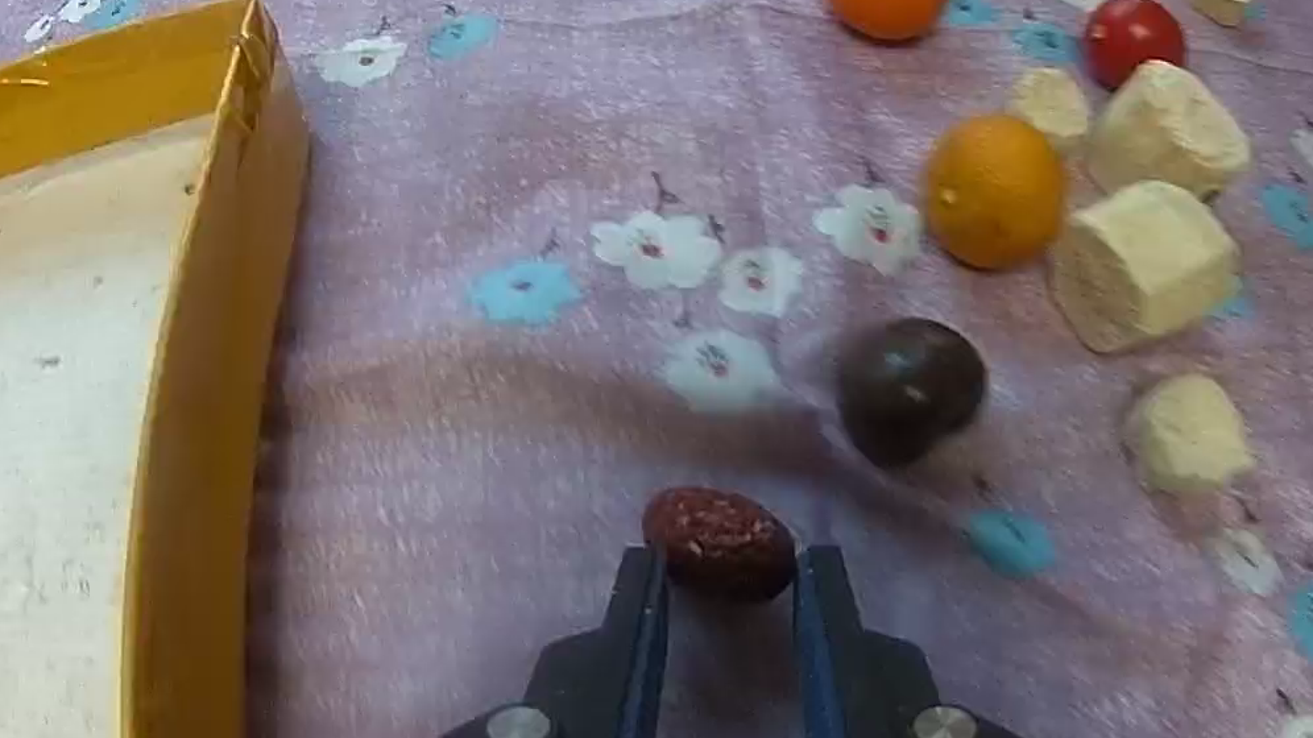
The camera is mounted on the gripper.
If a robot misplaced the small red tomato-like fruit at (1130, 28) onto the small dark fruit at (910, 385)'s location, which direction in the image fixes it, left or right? Right
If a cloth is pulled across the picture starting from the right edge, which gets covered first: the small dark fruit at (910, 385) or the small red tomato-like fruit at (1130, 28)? The small red tomato-like fruit
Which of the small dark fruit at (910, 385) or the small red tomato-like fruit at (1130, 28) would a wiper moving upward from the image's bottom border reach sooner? The small dark fruit
